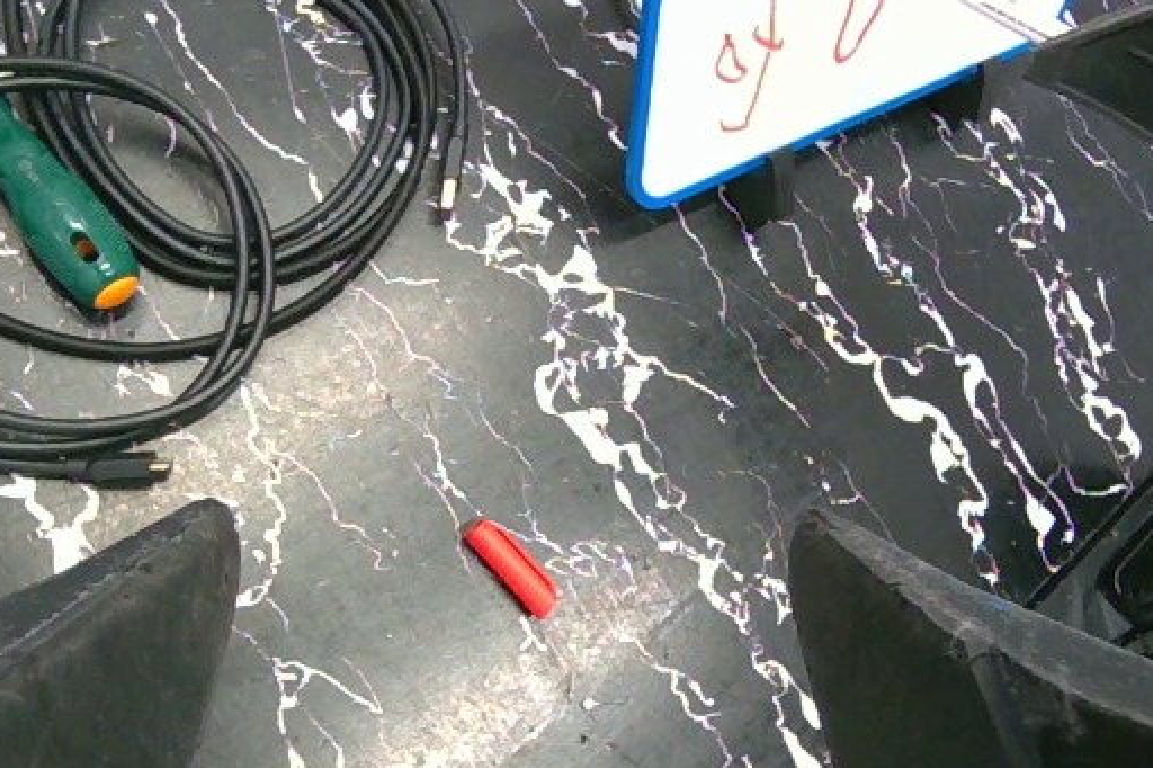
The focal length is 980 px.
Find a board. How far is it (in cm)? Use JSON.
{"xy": [805, 23], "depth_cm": 38.9}
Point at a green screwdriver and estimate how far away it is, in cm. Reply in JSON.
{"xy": [75, 237], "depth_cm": 32.1}
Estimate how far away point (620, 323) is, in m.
0.413
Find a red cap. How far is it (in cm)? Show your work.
Position in the image: (525, 579)
Opposite edges: (471, 524), (554, 607)
Size in the image = √((554 − 471)² + (607 − 524)²) = 117 px
True size ≈ 4.4 cm
Distance from the camera = focal length × true size / size in the image = 980 × 4.4 / 117 = 36.9 cm
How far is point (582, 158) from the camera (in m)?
0.425
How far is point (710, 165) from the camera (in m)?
0.407
